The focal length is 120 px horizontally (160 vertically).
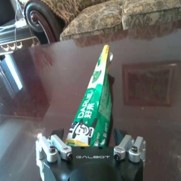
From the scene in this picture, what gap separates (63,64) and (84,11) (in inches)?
38.54

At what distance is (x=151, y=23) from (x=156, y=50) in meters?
0.543

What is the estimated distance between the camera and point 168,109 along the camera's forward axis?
0.793 ft

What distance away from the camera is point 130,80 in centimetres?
32.3

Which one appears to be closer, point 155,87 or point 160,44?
point 155,87

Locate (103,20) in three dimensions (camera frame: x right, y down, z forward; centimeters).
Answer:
(9.9, -40.3, 95.3)

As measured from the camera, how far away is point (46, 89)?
38.4cm

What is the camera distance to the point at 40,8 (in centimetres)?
103.4

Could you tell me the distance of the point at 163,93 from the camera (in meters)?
0.270

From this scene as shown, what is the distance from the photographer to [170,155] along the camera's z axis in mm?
191

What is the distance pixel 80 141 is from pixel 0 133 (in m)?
0.254

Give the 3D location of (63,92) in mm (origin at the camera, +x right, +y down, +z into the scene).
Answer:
(-79, 3, 357)

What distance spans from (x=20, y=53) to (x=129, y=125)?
69.4 centimetres

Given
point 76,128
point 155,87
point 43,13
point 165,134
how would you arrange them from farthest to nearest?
point 43,13 > point 155,87 > point 165,134 > point 76,128

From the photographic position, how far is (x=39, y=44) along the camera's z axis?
1252 mm

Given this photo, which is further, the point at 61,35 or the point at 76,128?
the point at 61,35

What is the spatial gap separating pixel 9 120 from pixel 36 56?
34.0 cm

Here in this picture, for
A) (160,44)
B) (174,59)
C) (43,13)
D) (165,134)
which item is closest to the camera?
(165,134)

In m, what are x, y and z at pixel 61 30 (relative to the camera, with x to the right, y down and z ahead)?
(-0.269, -0.413, 1.113)

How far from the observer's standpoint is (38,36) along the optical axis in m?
1.214

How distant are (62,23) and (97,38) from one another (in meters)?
0.660

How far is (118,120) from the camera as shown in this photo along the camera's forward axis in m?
0.247

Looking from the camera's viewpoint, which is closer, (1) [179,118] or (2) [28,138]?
(1) [179,118]
